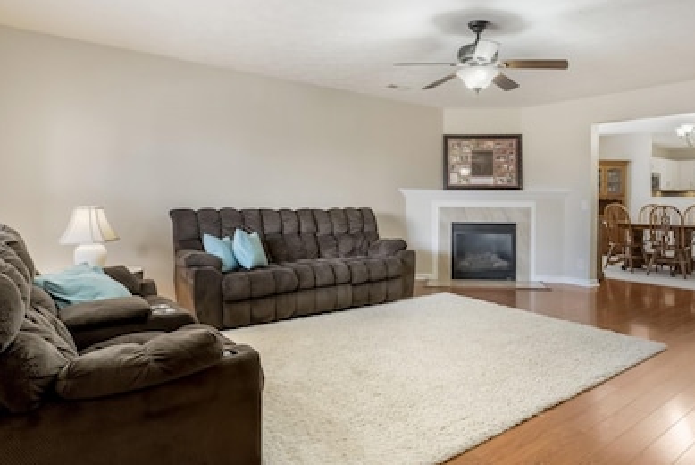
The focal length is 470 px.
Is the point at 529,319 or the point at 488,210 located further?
the point at 488,210

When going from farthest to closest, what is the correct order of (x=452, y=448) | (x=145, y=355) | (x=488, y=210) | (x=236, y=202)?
(x=488, y=210), (x=236, y=202), (x=452, y=448), (x=145, y=355)

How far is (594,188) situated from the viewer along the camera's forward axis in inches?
221

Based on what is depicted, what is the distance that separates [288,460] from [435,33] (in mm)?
2966

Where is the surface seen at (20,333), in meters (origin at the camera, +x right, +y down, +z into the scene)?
(-0.96, 0.29, 1.57)

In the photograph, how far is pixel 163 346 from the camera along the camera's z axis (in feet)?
5.61

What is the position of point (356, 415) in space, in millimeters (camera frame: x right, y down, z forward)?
(66, 914, 2438)

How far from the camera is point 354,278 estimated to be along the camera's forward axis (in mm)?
4537

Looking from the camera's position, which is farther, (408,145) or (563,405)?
(408,145)

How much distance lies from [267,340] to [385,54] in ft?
8.45

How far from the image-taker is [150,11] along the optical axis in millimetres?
3373

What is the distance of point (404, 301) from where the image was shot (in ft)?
15.9

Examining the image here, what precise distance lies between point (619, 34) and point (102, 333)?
3857mm

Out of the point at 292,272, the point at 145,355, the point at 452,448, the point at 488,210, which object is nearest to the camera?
the point at 145,355

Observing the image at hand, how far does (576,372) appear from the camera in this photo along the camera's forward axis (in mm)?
2831

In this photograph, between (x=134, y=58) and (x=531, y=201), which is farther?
(x=531, y=201)

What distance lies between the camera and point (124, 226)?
4.50 meters

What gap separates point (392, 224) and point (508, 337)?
2.84 meters

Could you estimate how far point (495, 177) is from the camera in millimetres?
6215

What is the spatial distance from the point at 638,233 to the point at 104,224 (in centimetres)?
686

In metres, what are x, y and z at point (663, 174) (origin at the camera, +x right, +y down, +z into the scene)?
(6.78, -1.24, 9.14)

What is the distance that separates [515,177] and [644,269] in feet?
8.71

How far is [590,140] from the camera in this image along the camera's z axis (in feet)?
18.1
